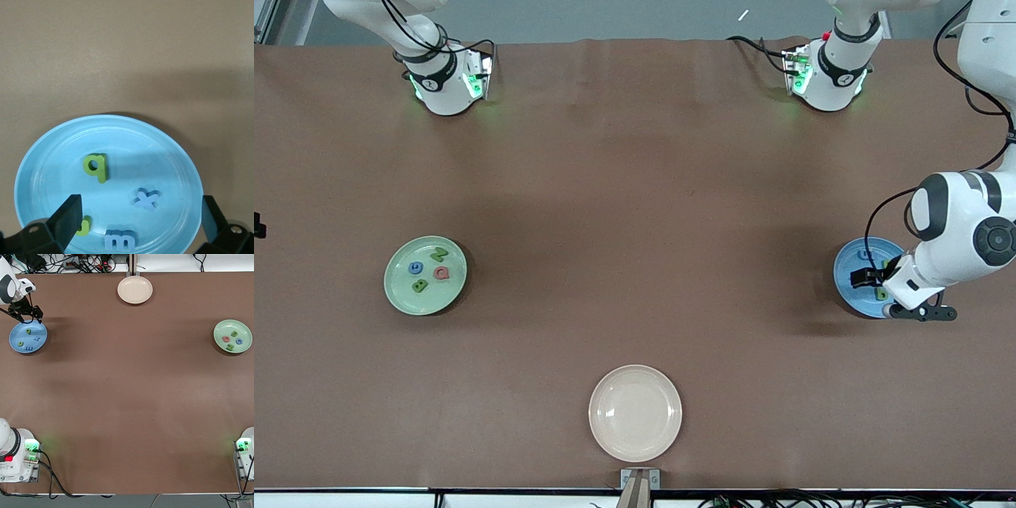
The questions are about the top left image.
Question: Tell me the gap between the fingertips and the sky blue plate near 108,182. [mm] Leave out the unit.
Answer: 82

